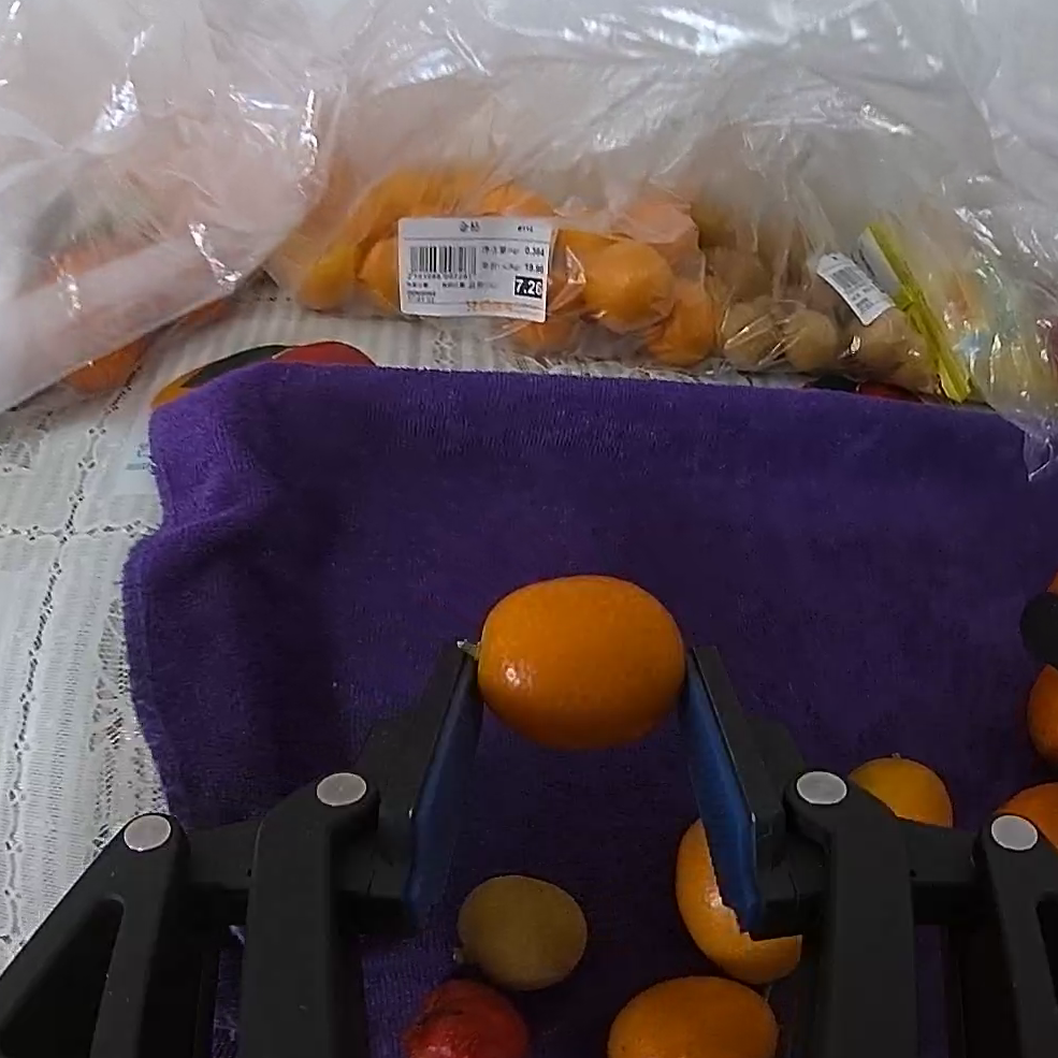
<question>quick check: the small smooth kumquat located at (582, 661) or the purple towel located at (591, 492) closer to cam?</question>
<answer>the small smooth kumquat</answer>
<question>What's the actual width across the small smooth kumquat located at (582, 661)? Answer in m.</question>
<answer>0.035 metres</answer>
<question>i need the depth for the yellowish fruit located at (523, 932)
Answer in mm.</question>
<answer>106 millimetres</answer>
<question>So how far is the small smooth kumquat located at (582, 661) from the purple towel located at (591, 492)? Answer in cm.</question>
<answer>9.6 centimetres</answer>
